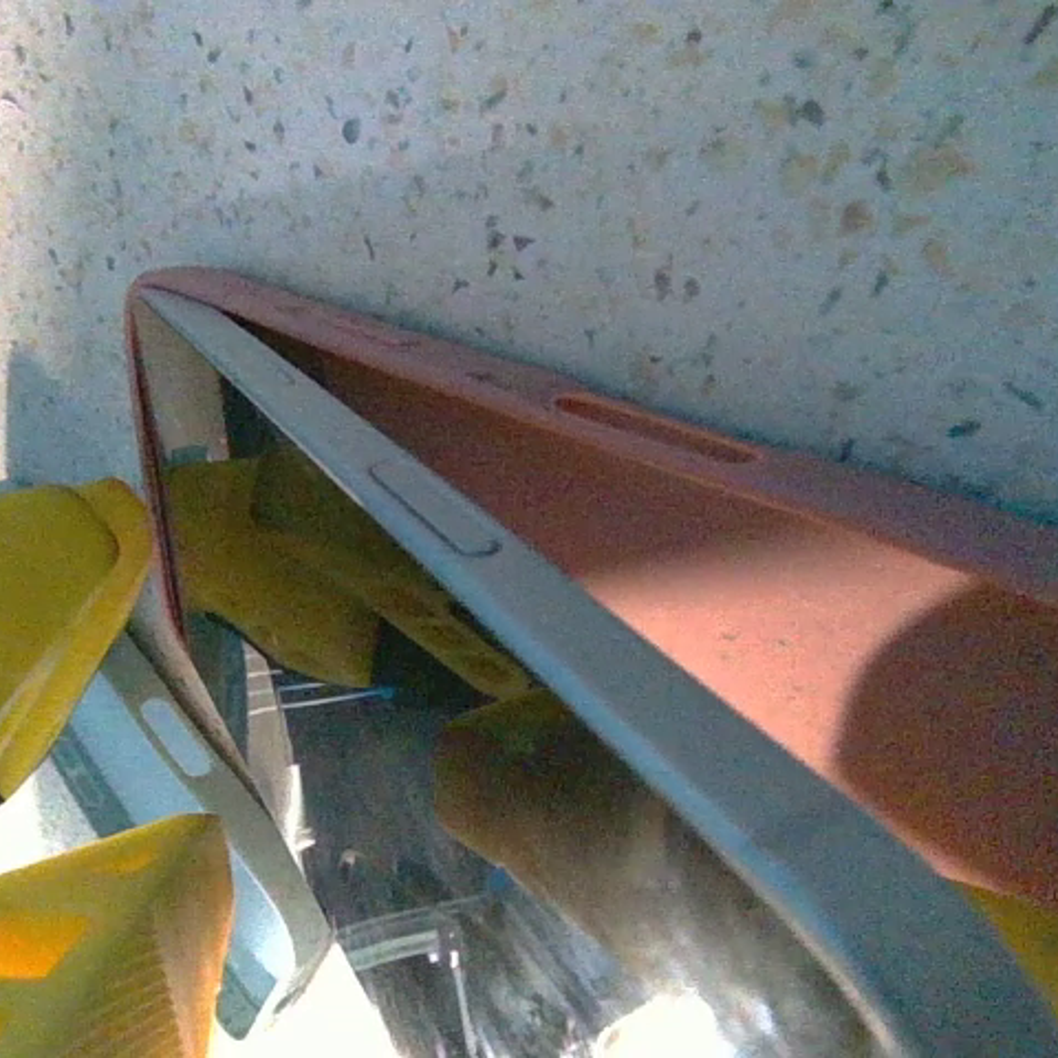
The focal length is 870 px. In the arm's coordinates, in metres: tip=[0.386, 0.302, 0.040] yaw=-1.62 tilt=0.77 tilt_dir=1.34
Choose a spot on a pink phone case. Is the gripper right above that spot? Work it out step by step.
Pink phone case: pixel (931, 644)
Where the gripper would land: (597, 751)
Gap right in the image ~ 0.038 m
Gap up in the image ~ 0.031 m
Image right, in the arm's axes = (cos(yaw), sin(yaw)) = (cos(-1.62), sin(-1.62)) = (-0.049, -0.999)
Image up, in the arm's axes = (-sin(yaw), cos(yaw)) = (0.999, -0.049)
Move = gap right * image right + gap up * image up = 0.038 * (-0.049, -0.999) + 0.031 * (0.999, -0.049) = (0.029, -0.039) m
New position = tip + move = (0.386, 0.302) + (0.029, -0.039) = (0.415, 0.263) m
Length of the move = sqrt(0.029**2 + (-0.039)**2) = 0.049 m
Lined up (within 0.02 m)? 0.049 >= 0.02, so no
